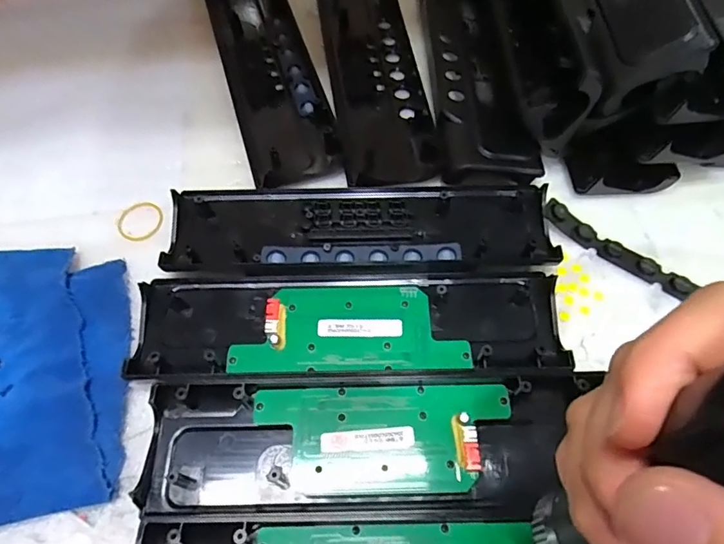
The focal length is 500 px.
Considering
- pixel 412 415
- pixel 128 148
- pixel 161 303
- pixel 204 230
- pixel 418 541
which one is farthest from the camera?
pixel 128 148

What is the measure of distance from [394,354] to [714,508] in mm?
205

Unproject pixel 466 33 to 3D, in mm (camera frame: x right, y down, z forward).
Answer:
(83, -190, 401)

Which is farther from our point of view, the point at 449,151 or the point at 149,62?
the point at 149,62

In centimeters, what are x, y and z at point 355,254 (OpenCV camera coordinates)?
(-0.4, -1.1, 32.4)

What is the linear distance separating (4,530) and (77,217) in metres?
0.19

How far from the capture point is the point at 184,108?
386 mm

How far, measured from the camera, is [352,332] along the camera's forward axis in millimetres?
295

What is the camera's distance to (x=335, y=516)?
0.823 ft

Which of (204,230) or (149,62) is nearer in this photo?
(204,230)

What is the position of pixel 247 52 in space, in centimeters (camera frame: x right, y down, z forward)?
(-9.5, -18.1, 41.3)

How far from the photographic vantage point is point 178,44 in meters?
0.41

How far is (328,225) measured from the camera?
33.2 cm

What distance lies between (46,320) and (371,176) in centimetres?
22.2

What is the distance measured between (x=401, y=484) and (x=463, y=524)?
0.04m

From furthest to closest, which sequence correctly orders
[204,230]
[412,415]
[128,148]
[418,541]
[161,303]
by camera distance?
1. [128,148]
2. [204,230]
3. [161,303]
4. [412,415]
5. [418,541]

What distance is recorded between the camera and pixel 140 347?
0.956 ft

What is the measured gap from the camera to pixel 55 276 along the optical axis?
0.996 feet

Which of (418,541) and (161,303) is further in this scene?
(161,303)

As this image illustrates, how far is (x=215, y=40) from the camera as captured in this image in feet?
1.40

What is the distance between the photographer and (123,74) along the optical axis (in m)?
0.40

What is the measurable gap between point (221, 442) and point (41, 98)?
306mm

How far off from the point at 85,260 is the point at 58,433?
0.365 feet
